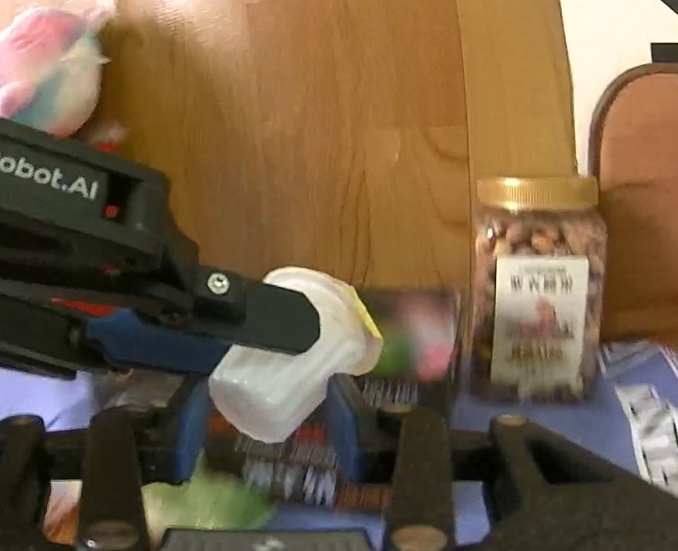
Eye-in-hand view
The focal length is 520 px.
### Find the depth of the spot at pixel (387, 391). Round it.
21 cm or so.

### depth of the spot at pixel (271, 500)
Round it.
It's roughly 25 cm from the lens.

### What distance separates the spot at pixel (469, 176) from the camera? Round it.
It's about 40 cm away.

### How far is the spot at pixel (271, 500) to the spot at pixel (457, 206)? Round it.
Looks like 27 cm.

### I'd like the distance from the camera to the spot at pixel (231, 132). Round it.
Approximately 44 cm.

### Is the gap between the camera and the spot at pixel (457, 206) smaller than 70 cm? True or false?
true

